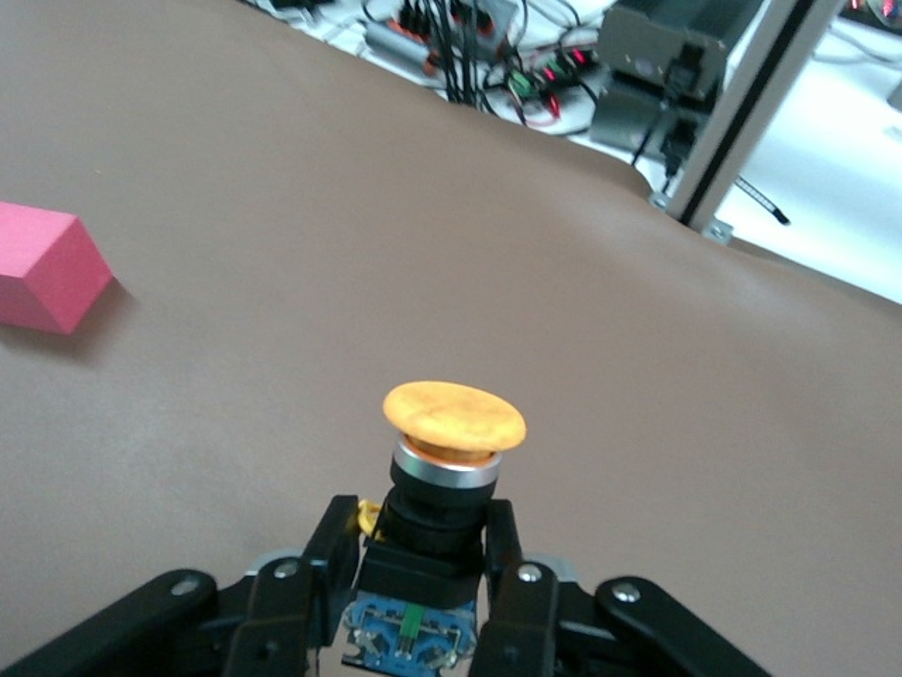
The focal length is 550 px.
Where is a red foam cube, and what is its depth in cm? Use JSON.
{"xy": [54, 274], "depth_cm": 34.9}
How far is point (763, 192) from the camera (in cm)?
56.0
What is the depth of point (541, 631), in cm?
9.2
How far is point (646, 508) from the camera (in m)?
0.336
